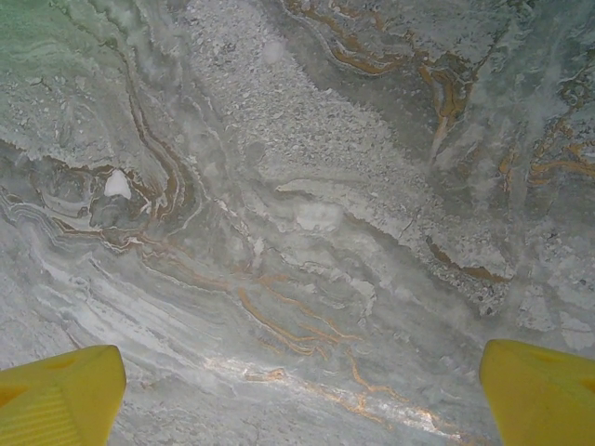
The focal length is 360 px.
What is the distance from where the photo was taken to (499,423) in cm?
8.6

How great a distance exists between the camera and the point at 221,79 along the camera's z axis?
20.5 cm

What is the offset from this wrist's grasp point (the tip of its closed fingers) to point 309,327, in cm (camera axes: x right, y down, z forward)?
(0.4, 1.9, 9.8)

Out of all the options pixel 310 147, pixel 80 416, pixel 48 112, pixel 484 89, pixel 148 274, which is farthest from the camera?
pixel 48 112

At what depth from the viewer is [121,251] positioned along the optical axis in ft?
0.752

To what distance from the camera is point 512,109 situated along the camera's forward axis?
6.30 inches

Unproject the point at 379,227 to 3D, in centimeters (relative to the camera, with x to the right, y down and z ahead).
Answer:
(4.0, 0.2, 17.9)

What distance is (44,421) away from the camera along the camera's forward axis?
0.221 ft

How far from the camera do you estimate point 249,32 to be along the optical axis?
20.0 cm

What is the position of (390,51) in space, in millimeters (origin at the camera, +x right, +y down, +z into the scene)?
(45, -84, 176)

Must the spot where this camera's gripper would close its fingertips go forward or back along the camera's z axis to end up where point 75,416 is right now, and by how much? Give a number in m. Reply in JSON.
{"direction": "back", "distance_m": 0.017}

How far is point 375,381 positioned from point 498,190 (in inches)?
4.27

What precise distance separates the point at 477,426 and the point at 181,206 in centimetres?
19.0

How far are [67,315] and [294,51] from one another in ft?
0.736

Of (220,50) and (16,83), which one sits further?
(16,83)

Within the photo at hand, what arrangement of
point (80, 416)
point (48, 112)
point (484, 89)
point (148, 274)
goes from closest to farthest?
point (80, 416) < point (484, 89) < point (148, 274) < point (48, 112)

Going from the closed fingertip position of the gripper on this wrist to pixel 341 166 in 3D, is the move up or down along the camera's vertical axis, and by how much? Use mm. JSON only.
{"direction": "up", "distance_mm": 64}

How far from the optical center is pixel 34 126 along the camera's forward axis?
252 mm

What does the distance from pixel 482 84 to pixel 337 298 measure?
122mm

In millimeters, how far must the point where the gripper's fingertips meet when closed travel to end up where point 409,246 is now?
100

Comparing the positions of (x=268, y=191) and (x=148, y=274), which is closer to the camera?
(x=268, y=191)

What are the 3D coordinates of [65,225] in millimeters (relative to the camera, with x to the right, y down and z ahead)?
(-158, 1, 244)

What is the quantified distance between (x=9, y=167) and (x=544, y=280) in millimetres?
339

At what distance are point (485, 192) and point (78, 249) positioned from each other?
24.6cm

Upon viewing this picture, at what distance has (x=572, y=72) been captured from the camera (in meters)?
0.153

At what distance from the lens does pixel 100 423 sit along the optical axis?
3.35 inches

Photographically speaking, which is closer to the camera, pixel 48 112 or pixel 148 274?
pixel 148 274
